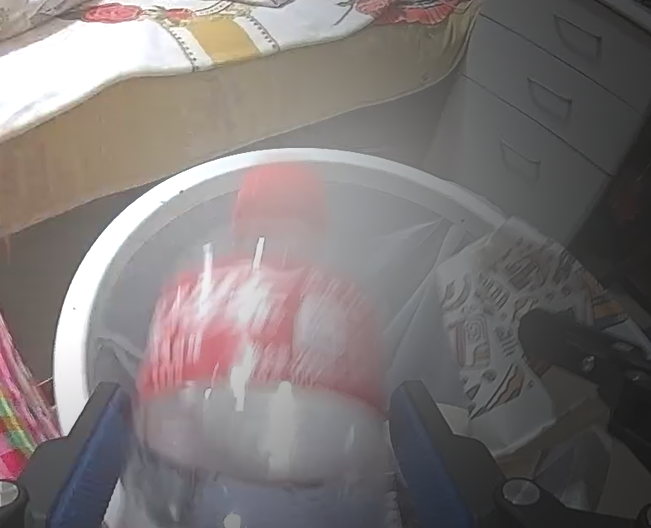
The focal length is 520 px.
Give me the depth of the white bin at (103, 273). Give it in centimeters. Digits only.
19.3
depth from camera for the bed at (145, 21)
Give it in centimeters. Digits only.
59.8
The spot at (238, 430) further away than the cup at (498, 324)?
nope
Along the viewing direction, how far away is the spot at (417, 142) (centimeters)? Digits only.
119.0
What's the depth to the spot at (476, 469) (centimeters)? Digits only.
8.5
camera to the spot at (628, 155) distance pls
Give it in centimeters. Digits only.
81.5
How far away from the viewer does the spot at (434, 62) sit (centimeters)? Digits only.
90.6
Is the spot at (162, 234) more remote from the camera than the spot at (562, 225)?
nope
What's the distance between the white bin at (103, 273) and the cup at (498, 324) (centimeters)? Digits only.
15.4
